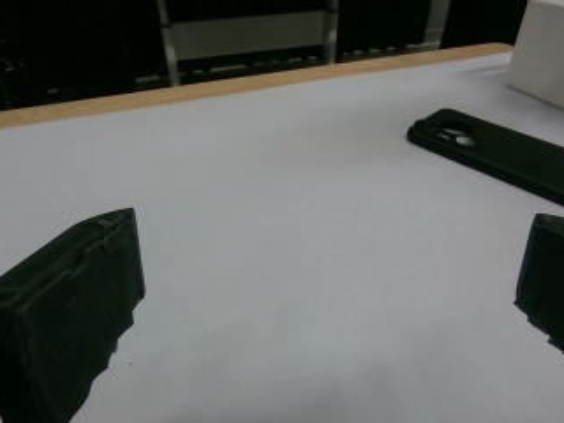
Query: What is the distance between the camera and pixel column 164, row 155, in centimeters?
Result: Depth: 32.7 cm.
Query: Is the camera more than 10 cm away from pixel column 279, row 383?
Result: yes
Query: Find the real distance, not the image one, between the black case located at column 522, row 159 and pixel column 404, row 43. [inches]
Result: Roughly 102.4 in in a straight line.
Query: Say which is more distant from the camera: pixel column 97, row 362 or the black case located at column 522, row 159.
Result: the black case located at column 522, row 159
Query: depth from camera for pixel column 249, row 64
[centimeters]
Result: Somewhere near 218.0 cm.
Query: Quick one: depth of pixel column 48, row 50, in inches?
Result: Estimated at 66.7 in.
